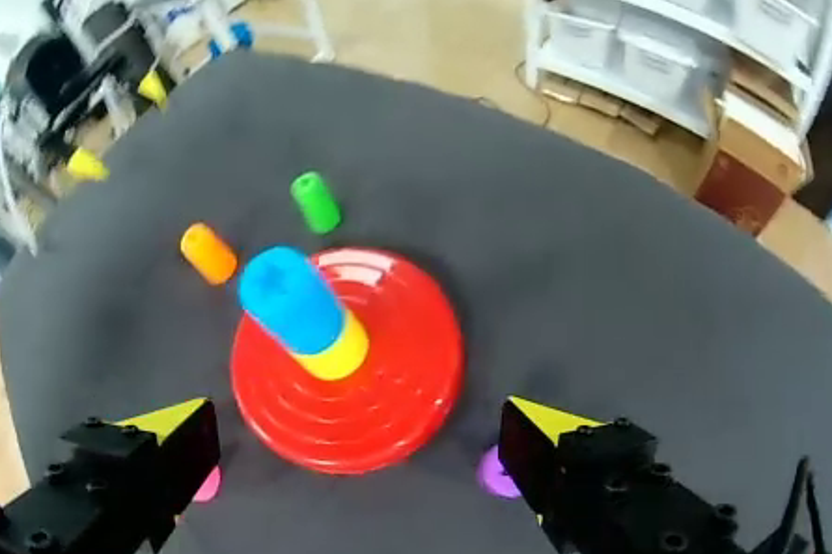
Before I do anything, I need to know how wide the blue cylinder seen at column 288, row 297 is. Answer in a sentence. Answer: Width-wise, the blue cylinder seen at column 288, row 297 comes in at 3.8 cm.
